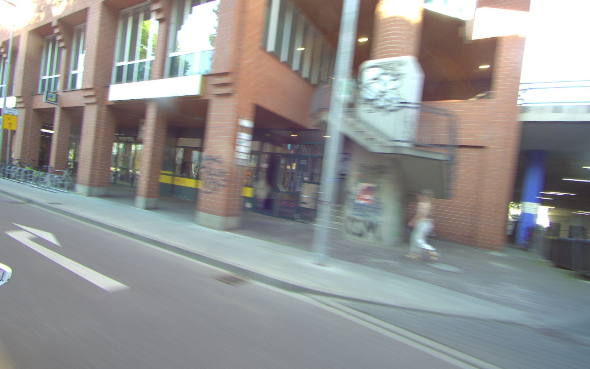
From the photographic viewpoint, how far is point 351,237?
9.14 meters

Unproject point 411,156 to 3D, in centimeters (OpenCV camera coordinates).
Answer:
(276, -85, 730)

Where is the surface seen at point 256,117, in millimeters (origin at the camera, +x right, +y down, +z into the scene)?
(-1426, -2578, 10764)

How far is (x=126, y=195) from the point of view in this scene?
14.5 m

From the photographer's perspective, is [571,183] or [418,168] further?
[571,183]

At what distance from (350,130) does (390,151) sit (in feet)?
3.99

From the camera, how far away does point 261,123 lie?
11738 millimetres

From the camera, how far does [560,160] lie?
615 inches

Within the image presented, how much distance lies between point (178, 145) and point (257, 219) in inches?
287

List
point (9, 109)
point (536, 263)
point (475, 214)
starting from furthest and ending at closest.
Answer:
point (9, 109)
point (475, 214)
point (536, 263)

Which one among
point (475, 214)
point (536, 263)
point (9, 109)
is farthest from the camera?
point (9, 109)

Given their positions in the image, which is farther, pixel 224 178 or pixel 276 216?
pixel 276 216

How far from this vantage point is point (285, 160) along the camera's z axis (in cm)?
1251

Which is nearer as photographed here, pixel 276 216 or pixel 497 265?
pixel 497 265

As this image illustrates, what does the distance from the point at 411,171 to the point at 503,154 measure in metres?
4.55

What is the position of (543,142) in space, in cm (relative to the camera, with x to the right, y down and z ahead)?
(992, -194, 1219)

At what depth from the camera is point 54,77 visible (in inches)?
613

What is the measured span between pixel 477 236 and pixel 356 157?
217 inches

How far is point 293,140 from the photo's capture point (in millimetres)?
15028

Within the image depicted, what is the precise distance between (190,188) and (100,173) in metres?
3.98

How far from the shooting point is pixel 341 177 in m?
11.6

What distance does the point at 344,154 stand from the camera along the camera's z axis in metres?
11.6

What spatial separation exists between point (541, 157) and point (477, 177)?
14.6 ft
